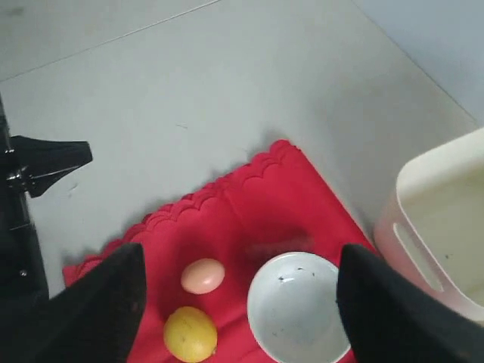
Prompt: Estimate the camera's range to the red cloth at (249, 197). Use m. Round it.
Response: 0.56 meters

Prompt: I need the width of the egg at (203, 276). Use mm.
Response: 55 millimeters

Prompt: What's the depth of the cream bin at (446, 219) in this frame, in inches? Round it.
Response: 21 inches

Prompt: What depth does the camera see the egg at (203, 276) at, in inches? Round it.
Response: 19 inches

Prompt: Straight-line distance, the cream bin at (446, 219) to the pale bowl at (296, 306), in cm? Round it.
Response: 25 centimeters

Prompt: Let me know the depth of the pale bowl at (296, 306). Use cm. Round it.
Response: 48 centimeters

